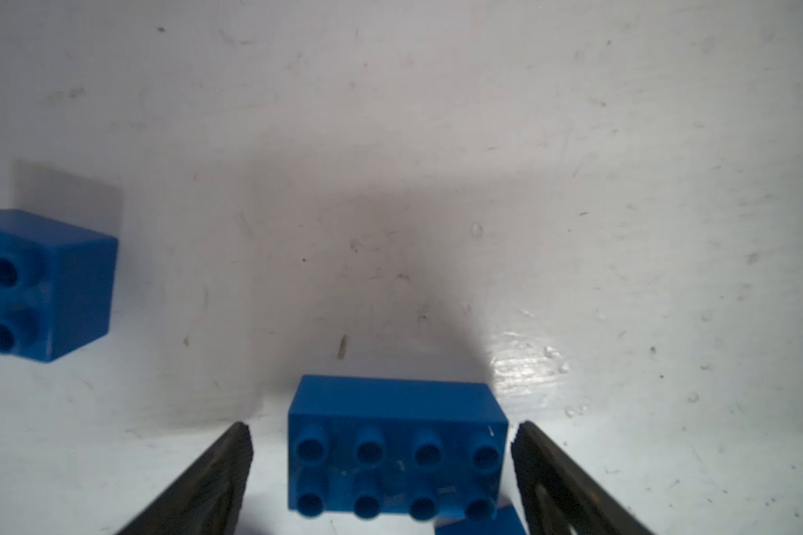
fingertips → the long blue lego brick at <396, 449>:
1.0 centimeters
